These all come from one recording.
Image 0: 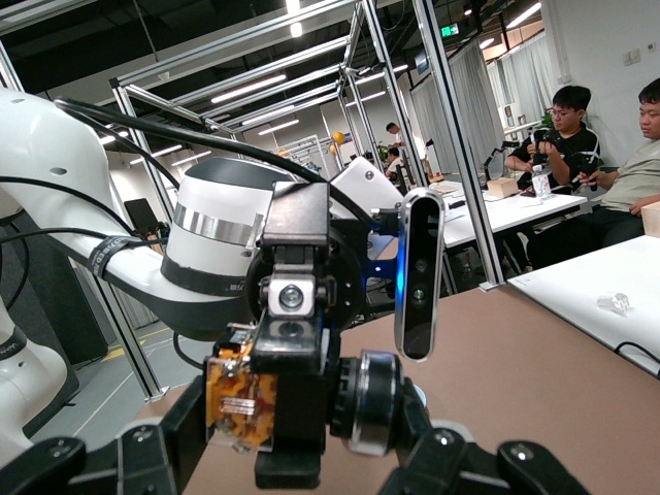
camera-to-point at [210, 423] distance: 13.0 cm.
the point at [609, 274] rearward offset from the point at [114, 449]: 95.4 cm.
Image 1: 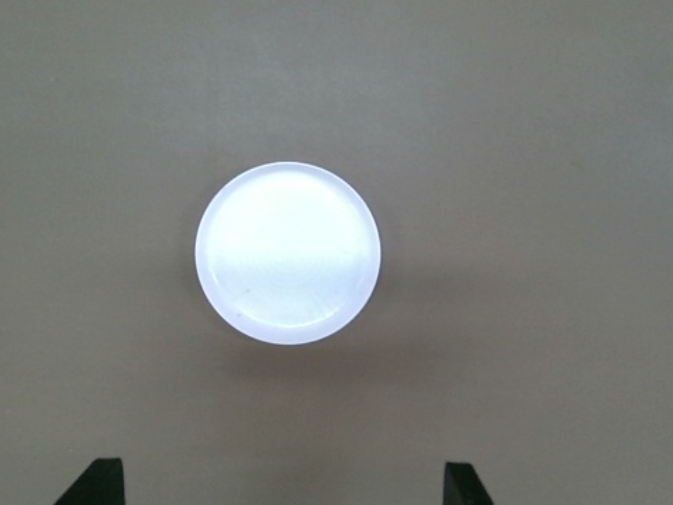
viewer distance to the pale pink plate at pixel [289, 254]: 56.5 cm.
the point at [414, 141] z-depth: 55.5 cm.
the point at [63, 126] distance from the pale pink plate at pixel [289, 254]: 25.4 cm.
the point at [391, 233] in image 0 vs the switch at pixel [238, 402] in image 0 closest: The switch at pixel [238, 402] in image 0.
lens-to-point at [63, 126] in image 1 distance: 53.3 cm.
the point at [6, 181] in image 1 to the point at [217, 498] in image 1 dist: 40.3 cm.
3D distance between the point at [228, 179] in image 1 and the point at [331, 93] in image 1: 13.3 cm.
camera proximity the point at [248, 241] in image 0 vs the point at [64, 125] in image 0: The point at [248, 241] in image 0.
